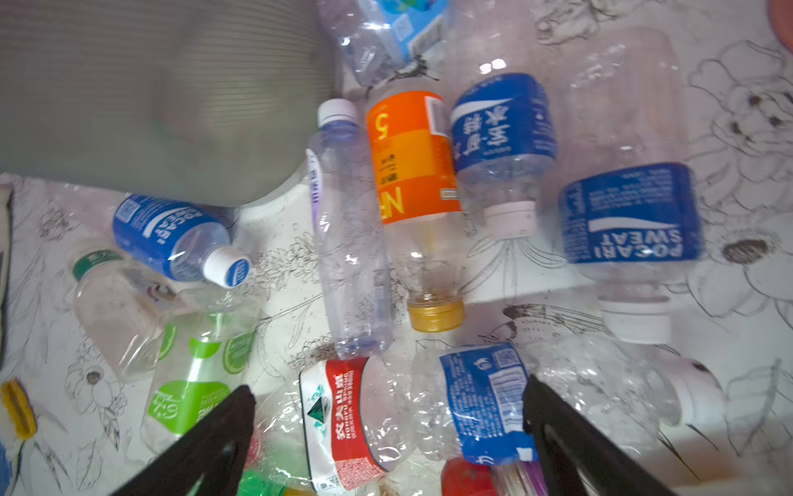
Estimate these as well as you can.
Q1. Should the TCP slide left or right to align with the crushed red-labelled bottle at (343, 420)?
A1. With respect to the fingers, the crushed red-labelled bottle at (343, 420) is located on the left.

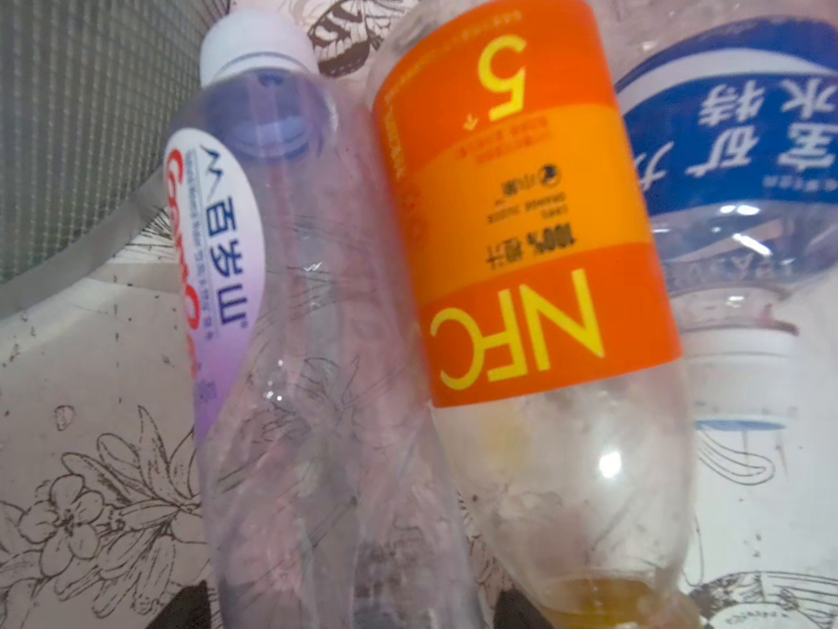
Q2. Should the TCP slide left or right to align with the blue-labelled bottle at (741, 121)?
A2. With respect to the fingers, the blue-labelled bottle at (741, 121) is located on the right.

